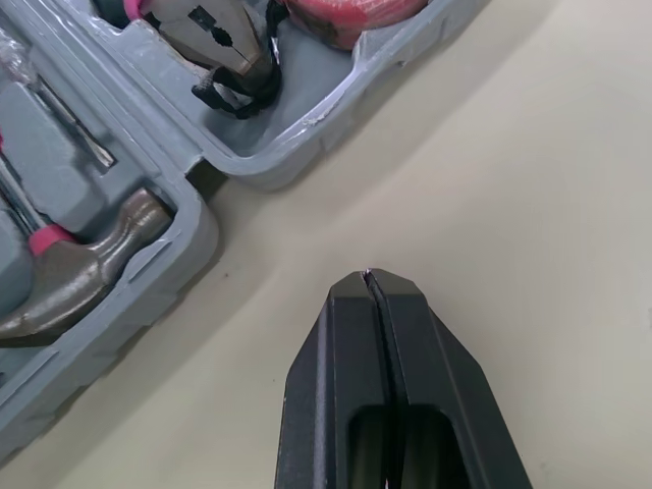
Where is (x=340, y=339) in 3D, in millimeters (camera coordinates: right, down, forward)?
(2, 15, 66)

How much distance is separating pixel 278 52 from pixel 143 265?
0.08 meters

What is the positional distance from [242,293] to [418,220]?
2.15 inches

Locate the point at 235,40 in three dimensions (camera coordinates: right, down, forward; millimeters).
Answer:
(-31, -67, 131)

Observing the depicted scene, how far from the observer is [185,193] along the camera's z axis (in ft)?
0.38

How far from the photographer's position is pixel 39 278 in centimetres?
12.1

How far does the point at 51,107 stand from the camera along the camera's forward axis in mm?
142

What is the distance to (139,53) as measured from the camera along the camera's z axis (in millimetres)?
138

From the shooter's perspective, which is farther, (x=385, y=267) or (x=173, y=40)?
(x=173, y=40)

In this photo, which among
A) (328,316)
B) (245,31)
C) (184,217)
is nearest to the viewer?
(328,316)

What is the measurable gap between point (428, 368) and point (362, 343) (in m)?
0.01

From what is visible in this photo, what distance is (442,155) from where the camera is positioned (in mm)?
118

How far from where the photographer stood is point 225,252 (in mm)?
125

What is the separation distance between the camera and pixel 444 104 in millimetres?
122

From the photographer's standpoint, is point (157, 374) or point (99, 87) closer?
point (157, 374)

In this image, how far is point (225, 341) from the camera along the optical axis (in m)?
0.12

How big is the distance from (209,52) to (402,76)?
0.06 metres

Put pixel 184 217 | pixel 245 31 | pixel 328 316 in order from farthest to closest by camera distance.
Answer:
pixel 245 31 → pixel 184 217 → pixel 328 316

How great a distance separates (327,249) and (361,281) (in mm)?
30

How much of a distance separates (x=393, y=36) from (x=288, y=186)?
54mm

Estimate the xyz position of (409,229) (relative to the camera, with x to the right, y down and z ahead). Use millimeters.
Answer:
(22, -5, 114)

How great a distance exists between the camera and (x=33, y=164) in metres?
0.13
